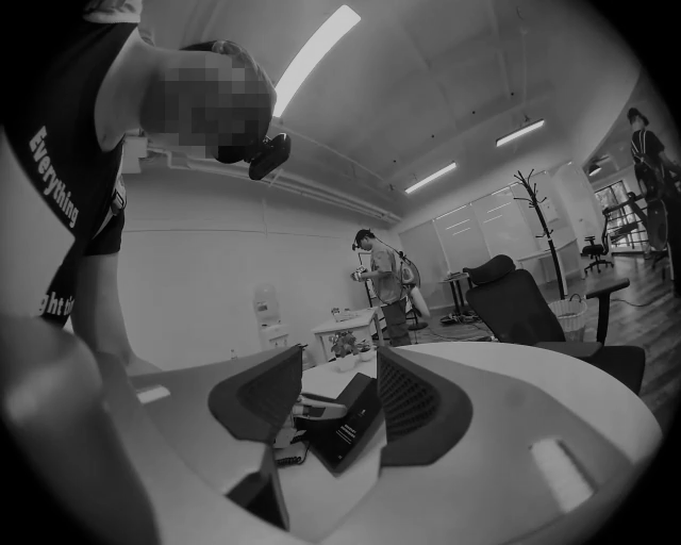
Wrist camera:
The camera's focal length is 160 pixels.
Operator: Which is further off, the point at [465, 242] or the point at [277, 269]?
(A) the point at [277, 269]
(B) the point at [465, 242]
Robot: (B) the point at [465, 242]
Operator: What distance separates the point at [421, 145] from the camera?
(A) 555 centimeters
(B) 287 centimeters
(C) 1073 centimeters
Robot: (B) 287 centimeters
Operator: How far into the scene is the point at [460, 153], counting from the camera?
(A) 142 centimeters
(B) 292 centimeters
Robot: (B) 292 centimeters
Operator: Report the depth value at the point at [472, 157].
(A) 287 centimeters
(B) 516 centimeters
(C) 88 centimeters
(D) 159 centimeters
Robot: (A) 287 centimeters
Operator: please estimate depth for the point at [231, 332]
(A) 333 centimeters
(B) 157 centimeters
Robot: (B) 157 centimeters
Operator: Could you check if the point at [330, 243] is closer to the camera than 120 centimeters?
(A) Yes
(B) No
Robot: (B) No
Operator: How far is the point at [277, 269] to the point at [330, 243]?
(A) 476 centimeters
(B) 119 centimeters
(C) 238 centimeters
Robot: (B) 119 centimeters
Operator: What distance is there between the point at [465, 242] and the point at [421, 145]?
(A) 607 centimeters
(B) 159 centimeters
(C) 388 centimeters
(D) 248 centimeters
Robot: (D) 248 centimeters
